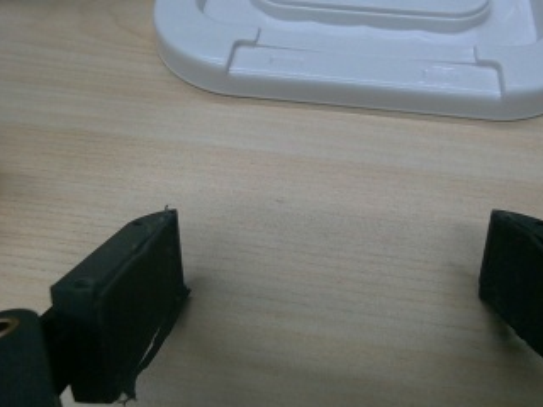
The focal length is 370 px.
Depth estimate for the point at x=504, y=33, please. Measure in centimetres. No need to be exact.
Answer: In camera coordinates, the point at x=504, y=33 has a depth of 14 centimetres.
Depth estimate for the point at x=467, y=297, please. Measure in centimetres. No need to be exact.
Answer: In camera coordinates, the point at x=467, y=297 has a depth of 9 centimetres.
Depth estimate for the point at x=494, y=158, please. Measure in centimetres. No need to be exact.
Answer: In camera coordinates, the point at x=494, y=158 has a depth of 12 centimetres.
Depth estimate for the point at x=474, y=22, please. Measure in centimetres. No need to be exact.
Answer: In camera coordinates, the point at x=474, y=22 has a depth of 14 centimetres.
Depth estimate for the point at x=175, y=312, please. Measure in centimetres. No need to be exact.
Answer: In camera coordinates, the point at x=175, y=312 has a depth of 10 centimetres.
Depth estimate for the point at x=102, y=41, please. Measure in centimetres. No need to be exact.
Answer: In camera coordinates, the point at x=102, y=41 has a depth of 16 centimetres.
